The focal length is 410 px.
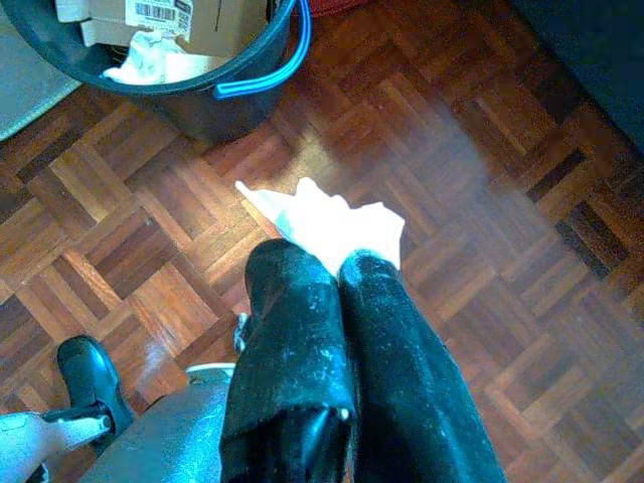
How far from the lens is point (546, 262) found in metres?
0.676

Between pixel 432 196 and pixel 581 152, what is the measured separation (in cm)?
27.6

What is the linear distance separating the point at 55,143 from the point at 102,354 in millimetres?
353

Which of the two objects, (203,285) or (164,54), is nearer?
(164,54)

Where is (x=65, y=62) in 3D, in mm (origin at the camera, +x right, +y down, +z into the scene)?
(-273, -188, 415)

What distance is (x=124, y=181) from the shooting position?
0.651m

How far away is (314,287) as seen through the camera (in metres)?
0.065

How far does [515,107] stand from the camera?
0.680m

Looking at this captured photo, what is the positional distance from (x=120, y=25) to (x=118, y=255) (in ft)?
1.123

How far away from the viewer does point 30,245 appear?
64.6cm

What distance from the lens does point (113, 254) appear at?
64.7 centimetres

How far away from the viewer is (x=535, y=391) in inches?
26.65

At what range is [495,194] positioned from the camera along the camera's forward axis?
67.7 cm

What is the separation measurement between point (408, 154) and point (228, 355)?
445 mm

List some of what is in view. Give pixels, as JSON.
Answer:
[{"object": "white tissue", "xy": [328, 224]}]

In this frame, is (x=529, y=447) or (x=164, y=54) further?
(x=529, y=447)

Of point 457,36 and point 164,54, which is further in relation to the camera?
point 457,36

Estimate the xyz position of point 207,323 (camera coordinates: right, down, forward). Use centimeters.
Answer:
(-18.9, 13.5, 65.0)
